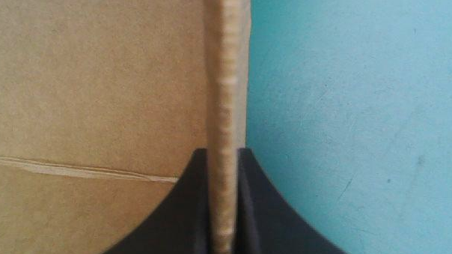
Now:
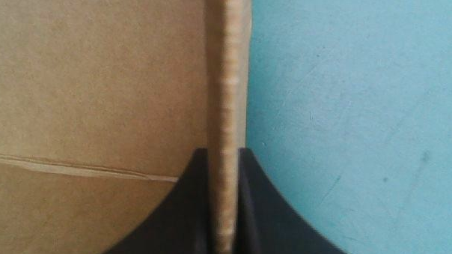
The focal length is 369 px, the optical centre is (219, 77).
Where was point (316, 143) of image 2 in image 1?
[329, 153]
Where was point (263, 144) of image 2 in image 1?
[286, 156]
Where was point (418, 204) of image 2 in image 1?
[418, 200]
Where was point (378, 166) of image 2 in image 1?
[381, 170]
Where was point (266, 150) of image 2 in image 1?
[289, 161]
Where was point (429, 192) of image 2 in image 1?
[426, 189]
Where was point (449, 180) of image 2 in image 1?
[442, 178]
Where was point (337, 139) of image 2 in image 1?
[346, 150]
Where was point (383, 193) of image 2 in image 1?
[388, 192]
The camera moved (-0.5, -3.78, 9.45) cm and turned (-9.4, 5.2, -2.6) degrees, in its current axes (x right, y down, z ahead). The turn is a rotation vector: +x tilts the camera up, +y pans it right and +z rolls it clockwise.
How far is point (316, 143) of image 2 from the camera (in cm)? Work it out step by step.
In image 1: (329, 153)
Lens distortion: small
Without the rotation = (329, 153) rotated by (9.4, -5.2, 2.6) degrees = (289, 94)
Disparity in y = 94 - 143 = -49 px
Pixels from centre = 94 - 77 = 17 px
Depth = (focal length · move down - pixels from centre · move ahead) / disparity = (369 · (-3.78) - 17 · 9.45) / (-49) = (-1394.82 - 160.65) / (-49) = -1555.47 / (-49) = 31.7 cm
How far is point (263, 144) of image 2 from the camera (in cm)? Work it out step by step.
In image 1: (286, 156)
Lens distortion: small
Without the rotation = (286, 156) rotated by (9.4, -5.2, 2.6) degrees = (249, 96)
Disparity in y = 96 - 144 = -48 px
Pixels from centre = 96 - 77 = 19 px
Depth = (focal length · move down - pixels from centre · move ahead) / disparity = (369 · (-3.78) - 19 · 9.45) / (-48) = (-1394.82 - 179.55) / (-48) = -1574.37 / (-48) = 32.8 cm
